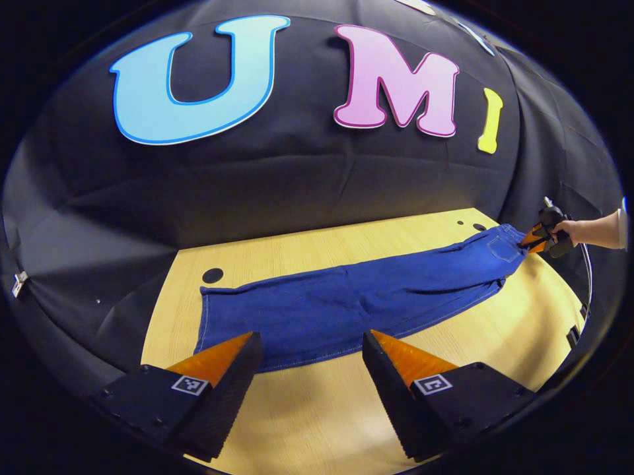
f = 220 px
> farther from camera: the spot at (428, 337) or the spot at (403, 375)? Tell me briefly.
The spot at (428, 337) is the farther one.
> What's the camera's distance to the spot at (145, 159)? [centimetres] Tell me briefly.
Depth: 28.0 centimetres.
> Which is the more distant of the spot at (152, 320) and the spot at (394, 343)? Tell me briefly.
The spot at (152, 320), it's more distant.
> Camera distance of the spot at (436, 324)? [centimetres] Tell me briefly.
The camera is 30.5 centimetres from the spot at (436, 324).
